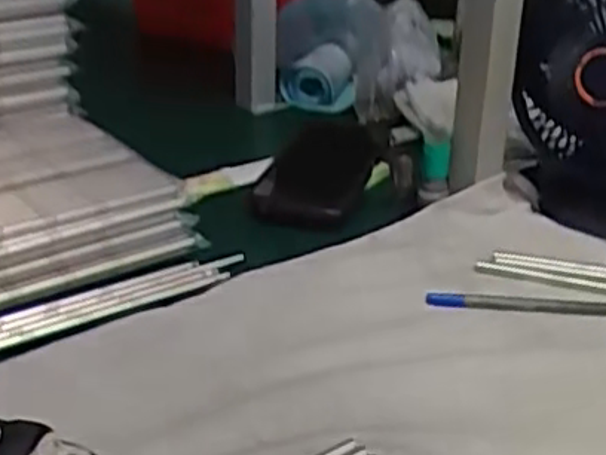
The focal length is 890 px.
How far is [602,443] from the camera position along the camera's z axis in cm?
45.3

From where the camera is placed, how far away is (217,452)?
1.467 ft

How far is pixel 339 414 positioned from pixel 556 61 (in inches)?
14.23

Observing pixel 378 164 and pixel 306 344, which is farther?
pixel 378 164

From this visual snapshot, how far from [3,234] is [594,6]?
1.449 feet

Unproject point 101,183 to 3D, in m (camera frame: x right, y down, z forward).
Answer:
(-0.140, -0.031, 0.625)

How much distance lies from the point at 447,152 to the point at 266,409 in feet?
1.012

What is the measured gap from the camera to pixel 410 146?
2.699ft

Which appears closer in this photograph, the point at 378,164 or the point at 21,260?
the point at 21,260

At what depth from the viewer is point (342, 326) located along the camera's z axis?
0.561m

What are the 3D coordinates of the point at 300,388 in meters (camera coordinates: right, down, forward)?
(-0.001, 0.090, 0.495)

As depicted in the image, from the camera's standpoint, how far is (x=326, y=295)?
0.595 m

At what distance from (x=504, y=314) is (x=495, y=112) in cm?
20.6

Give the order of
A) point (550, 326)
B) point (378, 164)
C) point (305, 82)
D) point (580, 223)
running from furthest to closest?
point (305, 82), point (378, 164), point (580, 223), point (550, 326)

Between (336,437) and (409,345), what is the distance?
0.316 feet

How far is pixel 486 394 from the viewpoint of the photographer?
48.5cm

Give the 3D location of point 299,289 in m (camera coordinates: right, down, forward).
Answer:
(-0.002, 0.042, 0.599)

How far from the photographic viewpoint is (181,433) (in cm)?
45.5

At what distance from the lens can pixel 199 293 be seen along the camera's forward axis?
0.583 m

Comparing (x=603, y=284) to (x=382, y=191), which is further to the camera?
(x=382, y=191)

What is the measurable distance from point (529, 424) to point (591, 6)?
336 mm

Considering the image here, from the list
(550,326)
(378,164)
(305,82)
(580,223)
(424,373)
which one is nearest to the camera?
(424,373)

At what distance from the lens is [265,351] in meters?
0.525
